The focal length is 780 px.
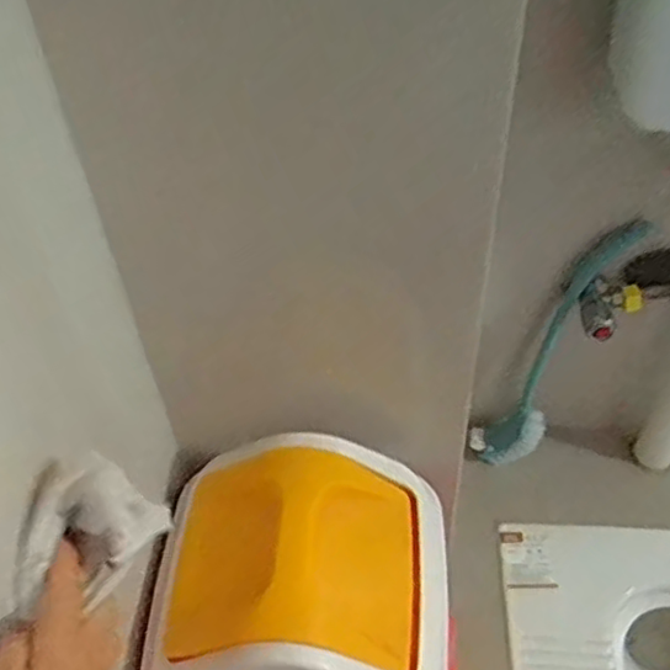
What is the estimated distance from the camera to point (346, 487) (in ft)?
2.00

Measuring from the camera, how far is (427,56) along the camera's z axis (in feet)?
1.57

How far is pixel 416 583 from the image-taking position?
0.59 metres

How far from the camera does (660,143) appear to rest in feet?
2.08

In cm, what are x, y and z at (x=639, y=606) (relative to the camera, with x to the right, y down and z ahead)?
(36.2, 32.2, 93.2)

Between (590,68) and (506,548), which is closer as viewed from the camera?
(590,68)

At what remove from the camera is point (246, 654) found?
1.738ft

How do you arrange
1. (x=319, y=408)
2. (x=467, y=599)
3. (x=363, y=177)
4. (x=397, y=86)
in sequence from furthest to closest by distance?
(x=467, y=599) → (x=319, y=408) → (x=363, y=177) → (x=397, y=86)

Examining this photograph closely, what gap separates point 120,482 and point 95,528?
0.03m

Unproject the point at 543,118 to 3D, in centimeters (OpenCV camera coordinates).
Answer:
(20.6, -21.3, 76.7)

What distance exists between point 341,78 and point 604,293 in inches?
16.39

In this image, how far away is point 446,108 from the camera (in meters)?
0.49

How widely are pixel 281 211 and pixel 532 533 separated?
54.1 centimetres

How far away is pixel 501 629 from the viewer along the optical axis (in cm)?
88.4

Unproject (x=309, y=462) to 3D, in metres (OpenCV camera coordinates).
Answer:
(-0.019, 0.098, 0.604)

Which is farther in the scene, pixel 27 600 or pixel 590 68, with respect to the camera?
pixel 590 68

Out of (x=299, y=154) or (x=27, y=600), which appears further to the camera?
(x=299, y=154)

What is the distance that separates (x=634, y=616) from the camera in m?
0.92

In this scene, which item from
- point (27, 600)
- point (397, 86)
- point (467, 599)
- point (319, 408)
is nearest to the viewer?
point (27, 600)

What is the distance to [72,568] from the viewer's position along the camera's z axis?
0.41 metres

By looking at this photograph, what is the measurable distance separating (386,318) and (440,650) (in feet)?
0.85

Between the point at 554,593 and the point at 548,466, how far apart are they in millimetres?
162

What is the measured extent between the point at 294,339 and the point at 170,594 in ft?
0.82
